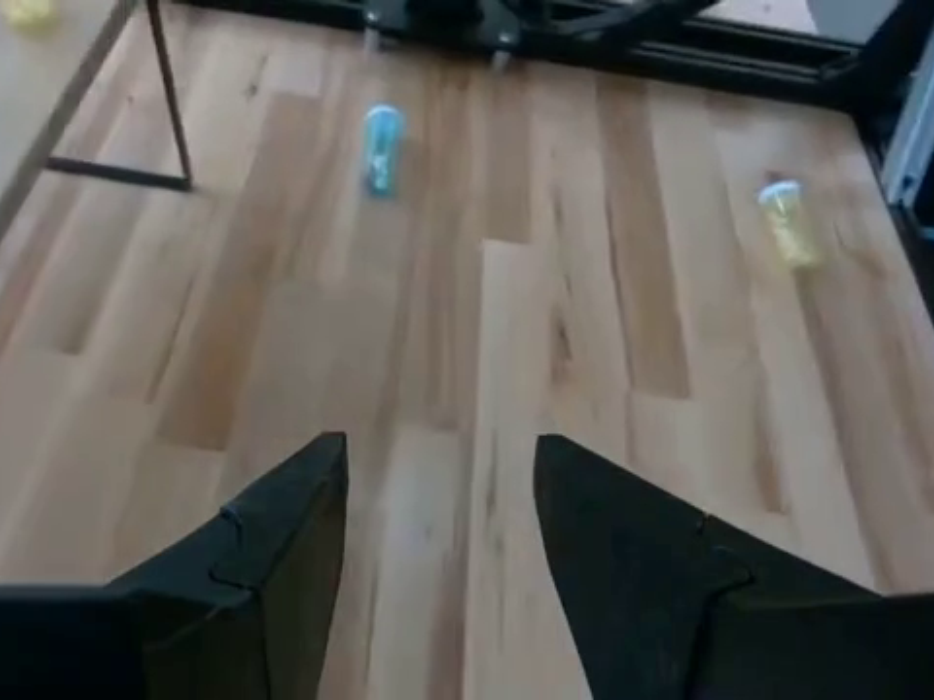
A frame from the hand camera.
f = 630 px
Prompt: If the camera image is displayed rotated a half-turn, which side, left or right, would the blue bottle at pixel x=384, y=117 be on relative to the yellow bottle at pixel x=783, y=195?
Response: right

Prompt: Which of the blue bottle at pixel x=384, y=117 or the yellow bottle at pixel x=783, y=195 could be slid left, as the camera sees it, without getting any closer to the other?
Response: the blue bottle

